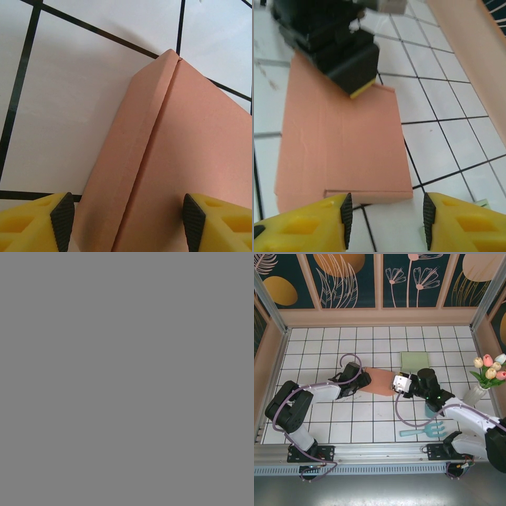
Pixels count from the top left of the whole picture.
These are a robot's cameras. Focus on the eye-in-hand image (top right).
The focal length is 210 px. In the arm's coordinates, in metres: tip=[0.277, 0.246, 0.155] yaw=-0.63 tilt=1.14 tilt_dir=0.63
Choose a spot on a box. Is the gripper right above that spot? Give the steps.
Box: at (341, 142)
Going straight down, the gripper lands at: (304, 236)
Error right in the picture: about 0.009 m
Error up in the picture: about 0.082 m
Picture right, in the arm's axes = (cos(yaw), sin(yaw)) = (cos(-0.63), sin(-0.63)) = (0.808, -0.589)
Picture up, in the arm's axes = (-sin(yaw), cos(yaw)) = (0.589, 0.808)
Move = error right * picture right + error up * picture up = 0.009 * (0.808, -0.589) + 0.082 * (0.589, 0.808) = (0.056, 0.061) m
Target = tip + move = (0.277, 0.246) + (0.056, 0.061) = (0.333, 0.307) m
Length of the move = sqrt(0.056^2 + 0.061^2) = 0.083 m
Lined up (within 0.02 m)? 0.083 >= 0.02, so no
